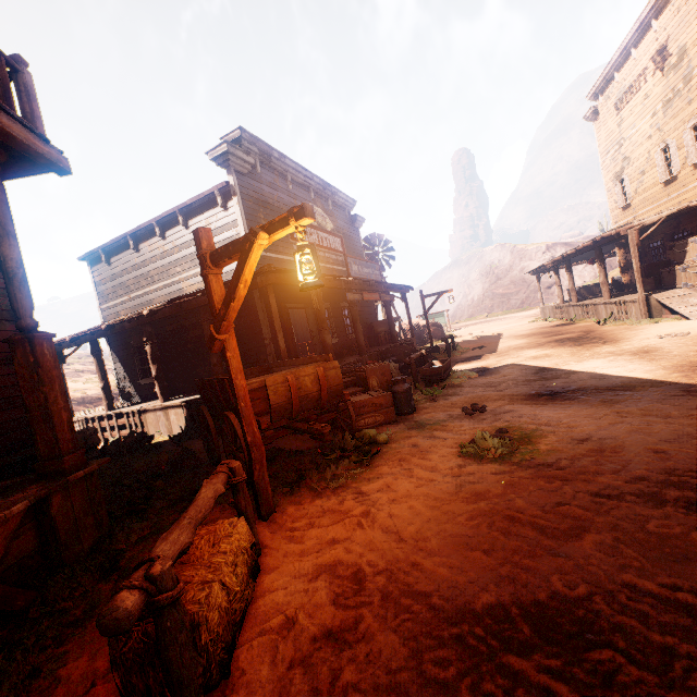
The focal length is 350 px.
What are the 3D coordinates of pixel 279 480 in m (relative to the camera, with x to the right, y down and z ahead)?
(-0.95, 1.83, 4.81)

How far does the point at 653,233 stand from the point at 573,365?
15.1 m

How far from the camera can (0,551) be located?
305 centimetres

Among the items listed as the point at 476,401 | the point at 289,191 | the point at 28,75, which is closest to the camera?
the point at 28,75

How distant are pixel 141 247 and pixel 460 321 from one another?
175ft

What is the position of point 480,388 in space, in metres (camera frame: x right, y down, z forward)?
(3.10, 0.93, 8.16)

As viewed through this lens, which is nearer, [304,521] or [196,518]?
[196,518]

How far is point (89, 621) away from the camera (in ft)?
9.48

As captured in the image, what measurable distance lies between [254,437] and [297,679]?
2314 mm

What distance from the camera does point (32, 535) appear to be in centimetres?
354

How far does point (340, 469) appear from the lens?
16.1 feet

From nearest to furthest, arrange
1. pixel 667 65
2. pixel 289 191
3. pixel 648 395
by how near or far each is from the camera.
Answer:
pixel 648 395 < pixel 289 191 < pixel 667 65

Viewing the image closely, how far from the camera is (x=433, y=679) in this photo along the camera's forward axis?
6.10 ft

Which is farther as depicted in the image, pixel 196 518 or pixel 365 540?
pixel 365 540

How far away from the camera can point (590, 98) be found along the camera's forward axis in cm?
2075

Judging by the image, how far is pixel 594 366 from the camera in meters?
7.96

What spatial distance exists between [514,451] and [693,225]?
17996 millimetres

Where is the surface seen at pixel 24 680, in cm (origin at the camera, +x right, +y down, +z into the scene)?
(-224, 229, 241)

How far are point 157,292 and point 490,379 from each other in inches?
457

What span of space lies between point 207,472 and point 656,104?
23.3 m

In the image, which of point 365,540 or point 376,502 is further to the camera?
point 376,502

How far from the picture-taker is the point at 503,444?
450 centimetres

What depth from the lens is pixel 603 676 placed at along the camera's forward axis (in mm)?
1693
